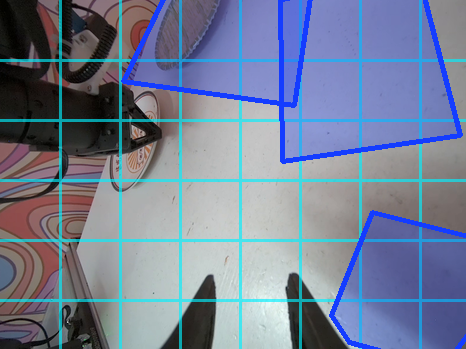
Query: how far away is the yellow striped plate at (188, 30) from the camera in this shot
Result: around 341 millimetres
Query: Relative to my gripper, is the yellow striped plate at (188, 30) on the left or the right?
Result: left
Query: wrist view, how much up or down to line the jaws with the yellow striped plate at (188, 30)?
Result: up by 142 millimetres
